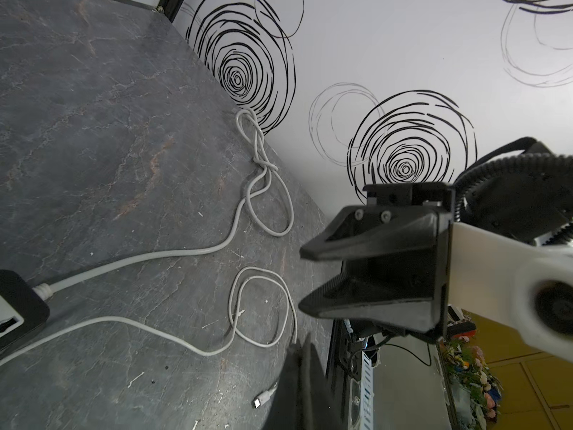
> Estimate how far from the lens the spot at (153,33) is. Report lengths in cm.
51.7
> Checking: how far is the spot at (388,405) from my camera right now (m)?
0.474
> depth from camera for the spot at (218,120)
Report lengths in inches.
21.1
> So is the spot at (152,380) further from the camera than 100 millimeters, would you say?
yes
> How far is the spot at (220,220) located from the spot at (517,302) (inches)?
14.4
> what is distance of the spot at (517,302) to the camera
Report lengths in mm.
109
